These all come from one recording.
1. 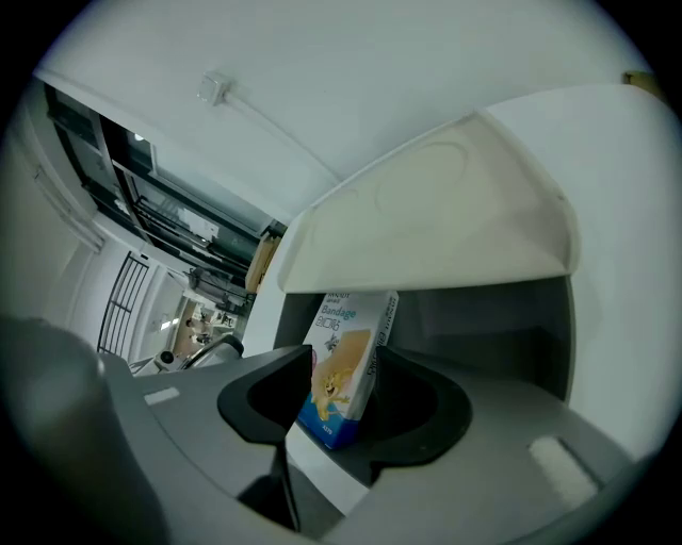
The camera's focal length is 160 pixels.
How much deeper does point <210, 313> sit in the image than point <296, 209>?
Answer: roughly 103.7 in
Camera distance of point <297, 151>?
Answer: roughly 17.0 in
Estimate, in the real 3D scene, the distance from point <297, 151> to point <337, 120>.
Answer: roughly 6.3 in
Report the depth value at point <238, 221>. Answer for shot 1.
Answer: roughly 52.9 in
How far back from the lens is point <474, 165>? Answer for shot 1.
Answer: roughly 2.5 in
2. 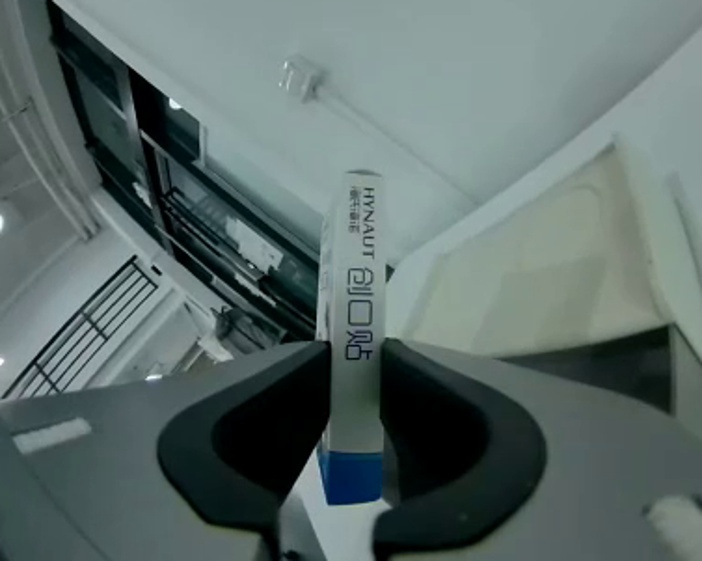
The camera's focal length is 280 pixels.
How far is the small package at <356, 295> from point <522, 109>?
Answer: roughly 20.0 in
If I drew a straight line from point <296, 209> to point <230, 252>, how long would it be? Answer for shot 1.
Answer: roughly 70.0 in
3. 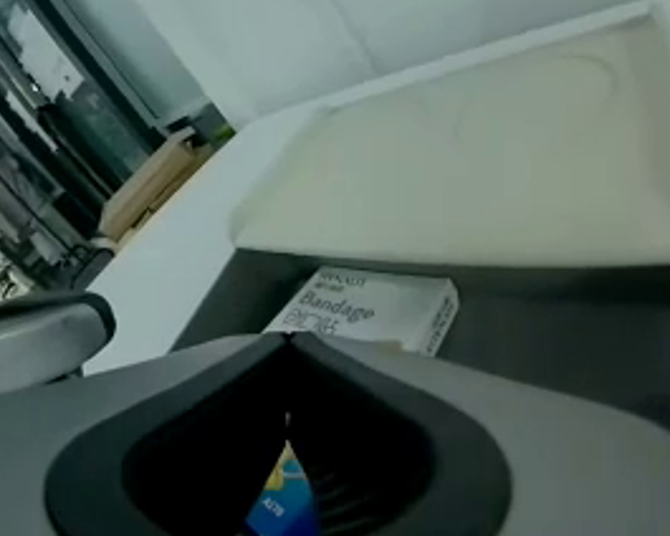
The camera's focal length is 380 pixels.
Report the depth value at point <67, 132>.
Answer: roughly 69.4 in
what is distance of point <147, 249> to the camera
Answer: roughly 22.1 in
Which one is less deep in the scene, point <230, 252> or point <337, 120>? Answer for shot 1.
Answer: point <337, 120>
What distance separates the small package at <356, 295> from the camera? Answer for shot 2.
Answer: roughly 4.4 in
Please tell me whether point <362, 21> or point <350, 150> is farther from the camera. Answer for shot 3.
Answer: point <362, 21>
